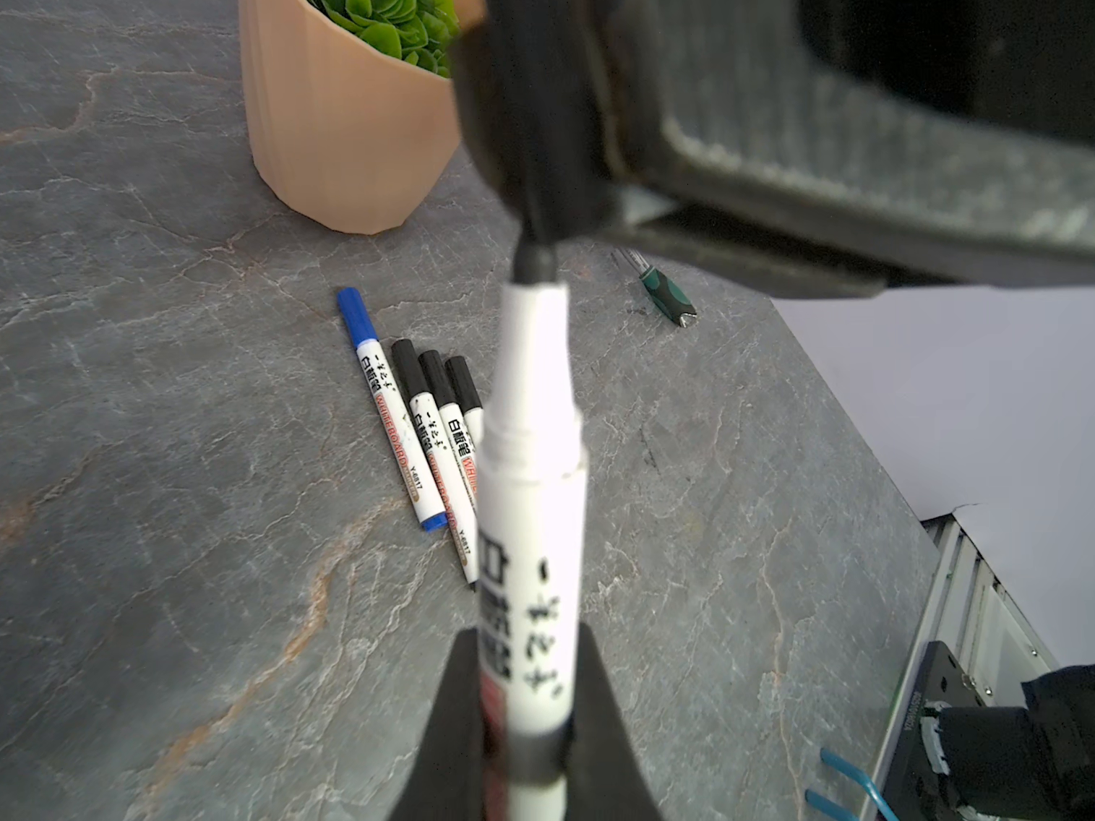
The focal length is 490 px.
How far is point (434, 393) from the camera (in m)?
0.284
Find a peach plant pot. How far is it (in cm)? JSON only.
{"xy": [342, 104], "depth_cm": 23.0}
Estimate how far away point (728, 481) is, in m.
0.402
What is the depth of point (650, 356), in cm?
42.4
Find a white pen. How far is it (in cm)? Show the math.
Location: (530, 525)
Edge pixels: (478, 524), (584, 529)
Apparent span = sqrt((584 - 478)^2 + (529 - 524)^2) = 106 px
True span: about 1.2 cm
Depth = focal length * true span / apparent span = 490 * 1.2 / 106 = 5.5 cm
